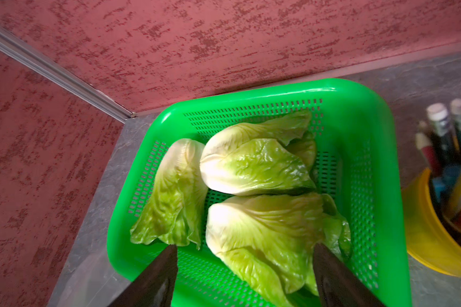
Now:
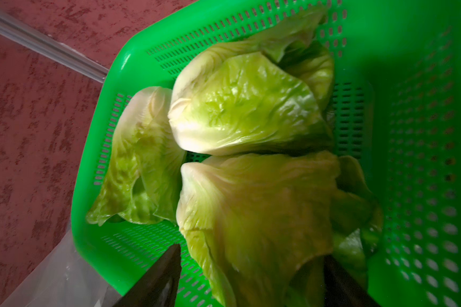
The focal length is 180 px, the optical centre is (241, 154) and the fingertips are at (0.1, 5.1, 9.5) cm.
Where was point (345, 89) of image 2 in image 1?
[324, 156]
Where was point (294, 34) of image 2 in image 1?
[294, 131]
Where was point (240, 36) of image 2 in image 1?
[256, 115]
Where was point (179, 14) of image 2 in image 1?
[215, 97]
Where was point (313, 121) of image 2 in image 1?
[305, 179]
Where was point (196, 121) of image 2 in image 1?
[226, 171]
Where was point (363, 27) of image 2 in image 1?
[333, 122]
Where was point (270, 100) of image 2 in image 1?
[279, 164]
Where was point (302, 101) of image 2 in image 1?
[299, 167]
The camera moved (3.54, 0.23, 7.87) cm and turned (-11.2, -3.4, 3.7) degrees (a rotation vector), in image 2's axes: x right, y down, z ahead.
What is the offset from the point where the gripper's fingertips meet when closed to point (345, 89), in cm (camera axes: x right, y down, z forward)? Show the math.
In image 1: (324, 156)
Lens distortion: small, but non-square pixels can throw off triangulation
Depth by eye ≈ 18.7 cm
Right of the camera ≈ 10.8 cm
Down from the camera ≈ -6.3 cm
From the fingertips = (right, down, depth) − fingertips = (10.8, -6.3, 18.7) − (0.1, 5.1, 9.5) = (10.7, -11.4, 9.2) cm
Between the fingers? no
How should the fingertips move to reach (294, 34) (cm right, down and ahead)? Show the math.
In image 1: (294, 131)
Lens distortion: small, but non-square pixels can throw off triangulation
Depth by eye ≈ 11.2 cm
Right of the camera ≈ 3.3 cm
Down from the camera ≈ -7.0 cm
From the fingertips = (right, down, depth) − fingertips = (3.3, -7.0, 11.2) − (0.1, 5.1, 9.5) = (3.2, -12.1, 1.7) cm
Between the fingers? no
